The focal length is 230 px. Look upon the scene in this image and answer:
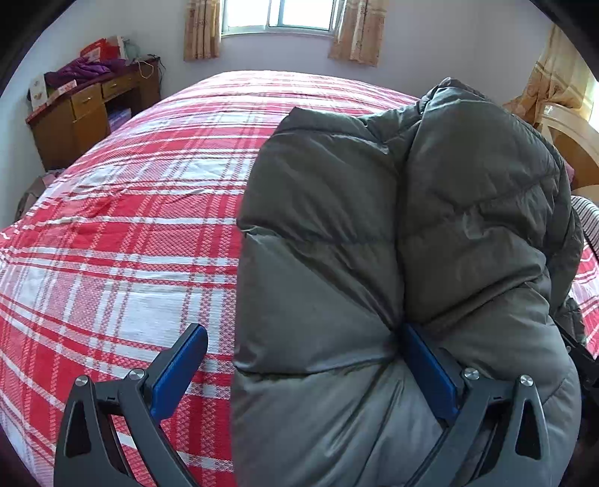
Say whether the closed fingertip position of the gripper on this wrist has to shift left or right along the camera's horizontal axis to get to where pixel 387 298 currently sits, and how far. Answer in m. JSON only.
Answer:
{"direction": "right", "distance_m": 0.041}

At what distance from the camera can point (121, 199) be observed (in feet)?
0.603

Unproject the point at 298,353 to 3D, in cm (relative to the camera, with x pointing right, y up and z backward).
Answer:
(-0.1, -3.9, -8.9)

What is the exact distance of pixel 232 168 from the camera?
233 millimetres

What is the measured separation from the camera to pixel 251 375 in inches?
3.58

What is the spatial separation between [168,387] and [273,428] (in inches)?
1.74

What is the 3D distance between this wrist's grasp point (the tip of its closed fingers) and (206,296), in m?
0.063

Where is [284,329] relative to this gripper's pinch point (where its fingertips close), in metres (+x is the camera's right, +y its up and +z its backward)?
(-0.006, 0.006, 0.041)

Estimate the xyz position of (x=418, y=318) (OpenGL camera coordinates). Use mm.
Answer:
(59, -30, -103)

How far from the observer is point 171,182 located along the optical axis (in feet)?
0.681

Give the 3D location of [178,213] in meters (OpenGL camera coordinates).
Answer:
(-0.110, 0.040, -0.183)

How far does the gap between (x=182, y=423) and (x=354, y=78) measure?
2.248m

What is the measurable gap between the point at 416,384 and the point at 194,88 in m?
0.918

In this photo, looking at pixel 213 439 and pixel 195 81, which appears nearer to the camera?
pixel 213 439

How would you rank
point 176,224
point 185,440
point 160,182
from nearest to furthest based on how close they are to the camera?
point 185,440, point 176,224, point 160,182

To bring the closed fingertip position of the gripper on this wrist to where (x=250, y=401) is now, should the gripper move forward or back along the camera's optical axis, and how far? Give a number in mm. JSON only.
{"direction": "back", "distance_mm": 48}

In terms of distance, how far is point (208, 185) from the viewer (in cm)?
21.0

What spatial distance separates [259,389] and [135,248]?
0.489 feet

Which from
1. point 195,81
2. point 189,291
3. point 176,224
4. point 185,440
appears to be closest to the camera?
point 185,440

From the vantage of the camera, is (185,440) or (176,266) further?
(176,266)

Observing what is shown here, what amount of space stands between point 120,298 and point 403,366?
0.182 meters

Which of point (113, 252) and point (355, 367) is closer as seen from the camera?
point (355, 367)

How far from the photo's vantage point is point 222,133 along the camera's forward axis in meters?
0.285

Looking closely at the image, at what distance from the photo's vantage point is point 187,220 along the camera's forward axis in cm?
17.8

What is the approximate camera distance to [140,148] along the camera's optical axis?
0.829ft

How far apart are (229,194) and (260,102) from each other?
0.336 meters

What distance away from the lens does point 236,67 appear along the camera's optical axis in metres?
1.427
